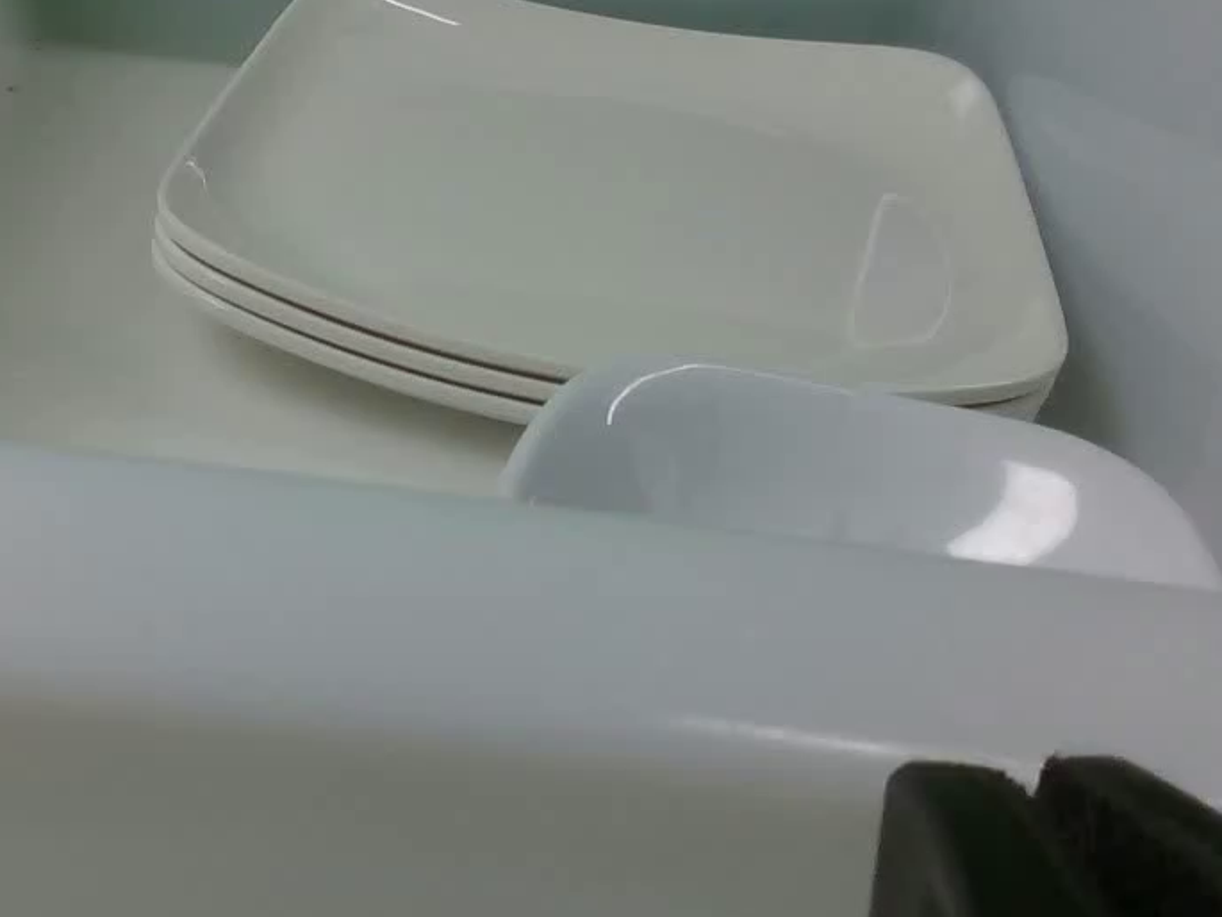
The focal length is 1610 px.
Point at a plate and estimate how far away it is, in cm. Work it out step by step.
Position in the image: (546, 188)
Endpoints: (194, 131), (1046, 263)
Apparent span = sqrt((1046 - 194)^2 + (263 - 131)^2) = 862 px
Real span ≈ 23.5 cm
Distance from the camera = focal length * real span / apparent span = 1610 * 23.5 / 862 = 43.9 cm
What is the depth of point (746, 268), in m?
0.450
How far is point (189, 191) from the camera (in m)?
0.423
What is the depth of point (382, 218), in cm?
45.0
